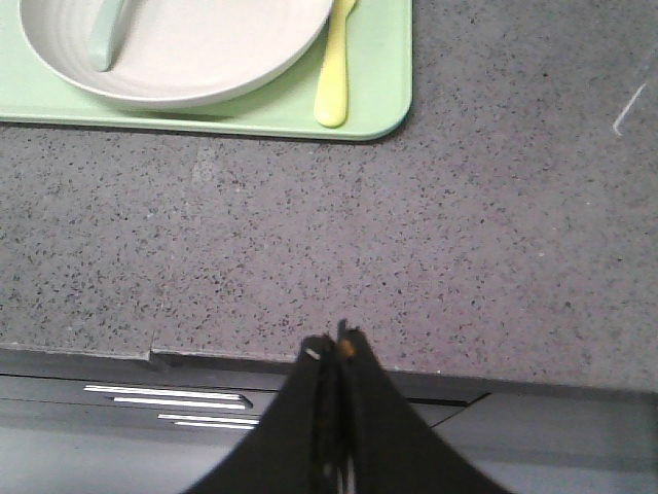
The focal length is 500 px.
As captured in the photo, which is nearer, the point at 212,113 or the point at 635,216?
the point at 635,216

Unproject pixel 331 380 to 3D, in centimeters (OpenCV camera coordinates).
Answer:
(0.1, 2.6, 9.2)

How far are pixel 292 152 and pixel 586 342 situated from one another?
0.21 m

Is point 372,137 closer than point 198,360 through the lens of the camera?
No

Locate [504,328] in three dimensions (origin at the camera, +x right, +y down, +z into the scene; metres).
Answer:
(0.099, 0.052, 0.281)

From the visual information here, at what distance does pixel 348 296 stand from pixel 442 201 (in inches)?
3.41

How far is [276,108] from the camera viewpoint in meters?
0.35

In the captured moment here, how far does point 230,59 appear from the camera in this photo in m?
0.37

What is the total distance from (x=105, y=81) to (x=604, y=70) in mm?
352

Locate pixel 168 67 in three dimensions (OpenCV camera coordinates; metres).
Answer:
(-0.113, -0.121, 0.367)

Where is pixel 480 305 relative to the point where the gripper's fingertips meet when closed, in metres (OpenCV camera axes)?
(0.085, 0.008, 0.171)

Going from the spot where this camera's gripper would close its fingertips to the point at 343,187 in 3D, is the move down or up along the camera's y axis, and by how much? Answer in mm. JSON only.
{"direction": "up", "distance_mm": 62}

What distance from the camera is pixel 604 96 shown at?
1.150 feet

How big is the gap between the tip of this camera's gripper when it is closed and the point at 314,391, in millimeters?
30

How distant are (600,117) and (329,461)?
33.9cm

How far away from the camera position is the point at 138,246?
0.31 metres

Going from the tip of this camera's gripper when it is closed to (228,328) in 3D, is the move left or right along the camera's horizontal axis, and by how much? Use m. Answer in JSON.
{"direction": "left", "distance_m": 0.057}

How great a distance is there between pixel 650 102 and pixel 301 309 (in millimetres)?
276

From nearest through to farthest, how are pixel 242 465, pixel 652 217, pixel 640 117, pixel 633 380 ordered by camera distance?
pixel 242 465
pixel 633 380
pixel 652 217
pixel 640 117

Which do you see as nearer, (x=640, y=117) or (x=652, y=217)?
(x=652, y=217)

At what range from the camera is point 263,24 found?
1.260 ft

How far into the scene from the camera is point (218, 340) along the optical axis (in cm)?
28.0

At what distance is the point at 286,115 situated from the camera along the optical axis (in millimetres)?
346

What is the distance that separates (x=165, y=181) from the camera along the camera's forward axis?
0.33 m

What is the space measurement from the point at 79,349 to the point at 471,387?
0.712 feet

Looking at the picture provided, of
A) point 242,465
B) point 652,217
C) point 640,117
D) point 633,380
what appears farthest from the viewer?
point 640,117

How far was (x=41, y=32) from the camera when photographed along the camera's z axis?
360 mm
